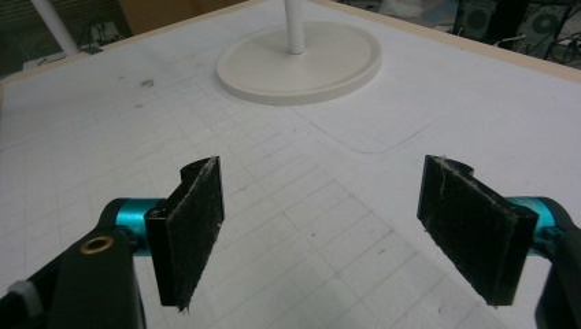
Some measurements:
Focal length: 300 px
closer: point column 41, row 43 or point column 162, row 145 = point column 162, row 145
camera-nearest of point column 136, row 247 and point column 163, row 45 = point column 136, row 247
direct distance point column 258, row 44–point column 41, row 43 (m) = 2.245
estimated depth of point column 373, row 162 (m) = 0.240
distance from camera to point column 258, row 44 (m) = 0.410
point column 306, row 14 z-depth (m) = 0.510
